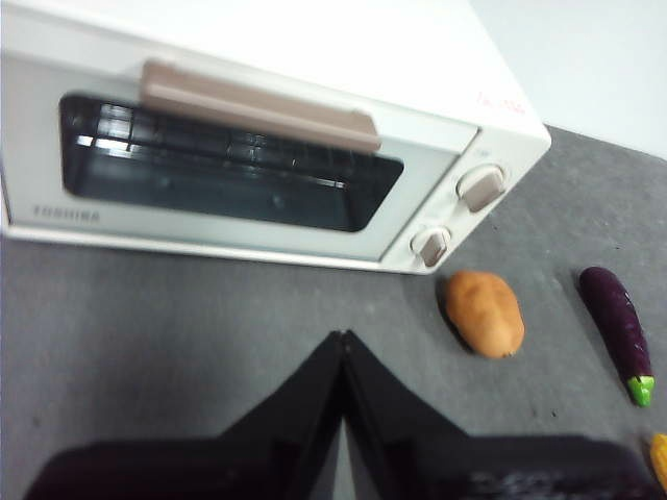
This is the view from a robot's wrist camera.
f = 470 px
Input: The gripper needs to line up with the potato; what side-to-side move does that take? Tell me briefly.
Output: Should be 0.131m to the right.
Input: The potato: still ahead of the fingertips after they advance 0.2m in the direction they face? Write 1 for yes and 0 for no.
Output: 1
